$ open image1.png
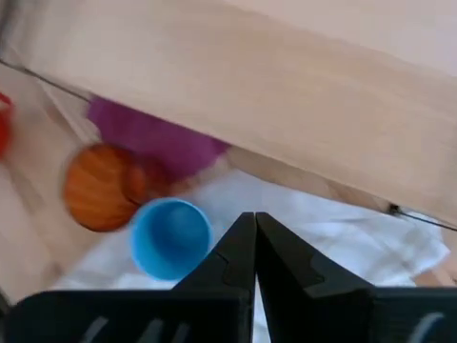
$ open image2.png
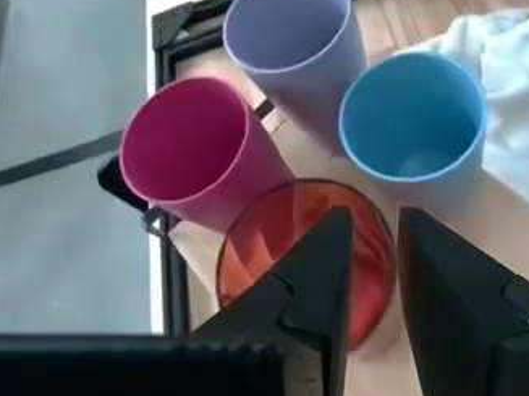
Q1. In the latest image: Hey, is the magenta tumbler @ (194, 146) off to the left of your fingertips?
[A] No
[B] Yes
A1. B

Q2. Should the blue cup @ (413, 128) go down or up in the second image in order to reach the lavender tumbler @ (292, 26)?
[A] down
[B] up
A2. B

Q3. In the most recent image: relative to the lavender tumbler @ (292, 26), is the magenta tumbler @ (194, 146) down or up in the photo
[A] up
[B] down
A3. B

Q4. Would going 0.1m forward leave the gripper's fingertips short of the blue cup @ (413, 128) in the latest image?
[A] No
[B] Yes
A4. B

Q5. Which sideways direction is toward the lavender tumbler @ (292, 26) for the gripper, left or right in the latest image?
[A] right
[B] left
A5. B

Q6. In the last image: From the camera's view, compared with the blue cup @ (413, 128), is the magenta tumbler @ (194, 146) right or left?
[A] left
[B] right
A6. A

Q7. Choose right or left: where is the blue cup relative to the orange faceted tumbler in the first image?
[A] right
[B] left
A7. A

